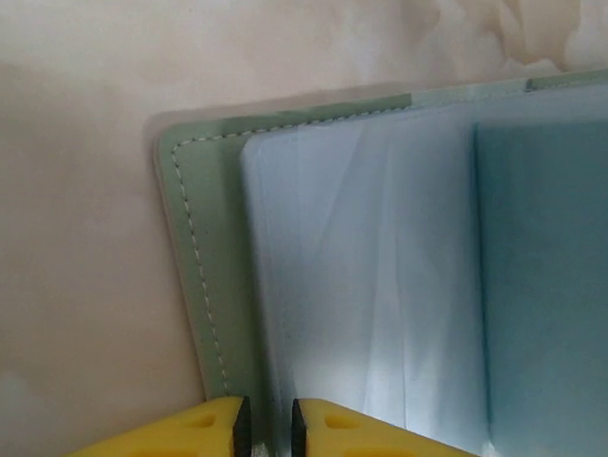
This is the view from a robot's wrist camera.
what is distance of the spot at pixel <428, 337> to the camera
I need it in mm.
about 112 millimetres
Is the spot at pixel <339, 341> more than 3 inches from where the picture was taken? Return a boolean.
true
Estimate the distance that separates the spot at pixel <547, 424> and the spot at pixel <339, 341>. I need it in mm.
about 60 millimetres
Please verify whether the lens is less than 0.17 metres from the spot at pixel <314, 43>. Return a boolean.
true
